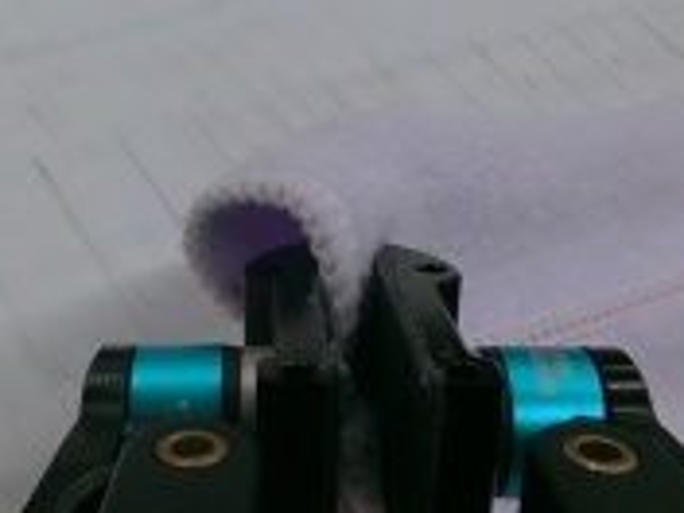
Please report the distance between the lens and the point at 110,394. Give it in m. Roughly 0.082 m
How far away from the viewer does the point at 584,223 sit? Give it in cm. Roughly 20.3 cm
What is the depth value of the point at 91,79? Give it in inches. Roughly 7.4 in
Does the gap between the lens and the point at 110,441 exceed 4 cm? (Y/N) Y
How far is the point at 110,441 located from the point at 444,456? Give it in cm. Roughly 3.2 cm
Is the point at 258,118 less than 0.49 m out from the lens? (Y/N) Y
